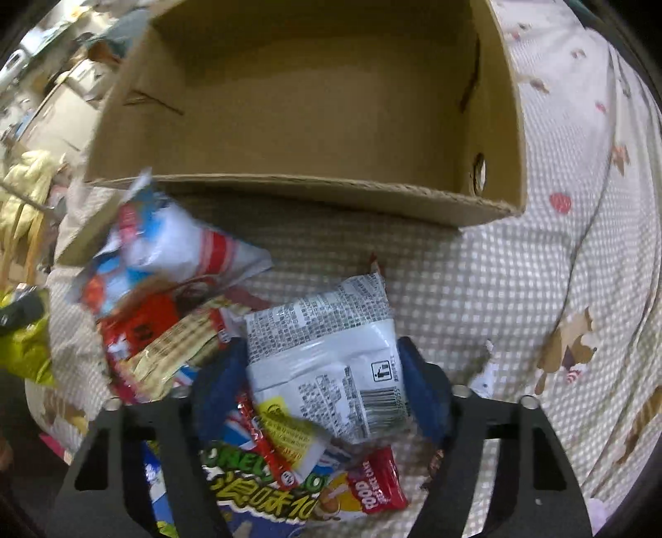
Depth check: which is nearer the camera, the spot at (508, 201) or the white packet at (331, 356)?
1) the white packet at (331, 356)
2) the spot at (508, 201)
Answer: 2
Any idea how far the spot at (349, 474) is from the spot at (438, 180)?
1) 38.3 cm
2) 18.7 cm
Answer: 2
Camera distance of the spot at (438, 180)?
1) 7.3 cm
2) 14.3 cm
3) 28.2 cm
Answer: 2
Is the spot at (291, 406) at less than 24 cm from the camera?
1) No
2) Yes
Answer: 2
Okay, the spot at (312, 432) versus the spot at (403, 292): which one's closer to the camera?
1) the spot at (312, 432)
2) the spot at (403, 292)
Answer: 1
